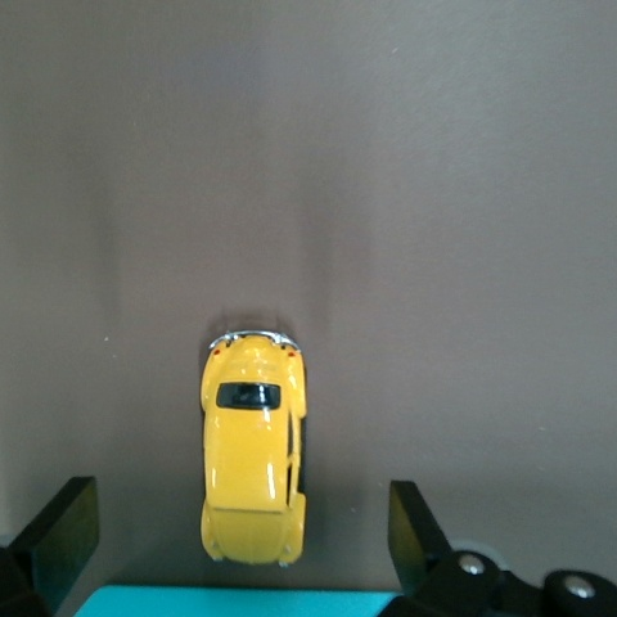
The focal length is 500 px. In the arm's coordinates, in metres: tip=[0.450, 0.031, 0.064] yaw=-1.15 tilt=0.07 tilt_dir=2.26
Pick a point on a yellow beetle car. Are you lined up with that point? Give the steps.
Yellow beetle car: at (253, 384)
Spot straight below the gripper: (257, 455)
Gap right in the image: about -0.002 m
Gap up in the image: about 0.026 m
Image right, in the arm's axes = (cos(yaw), sin(yaw)) = (cos(-1.15), sin(-1.15)) = (0.408, -0.913)
Image up, in the arm's axes = (-sin(yaw), cos(yaw)) = (0.913, 0.408)
Move = gap right * image right + gap up * image up = -0.002 * (0.408, -0.913) + 0.026 * (0.913, 0.408) = (0.023, 0.012) m
Target = tip + move = (0.450, 0.031) + (0.023, 0.012) = (0.473, 0.043) m
Distance to move = sqrt(0.023^2 + 0.012^2) = 0.026 m
Lined up (within 0.02 m)? 0.026 >= 0.02, so no
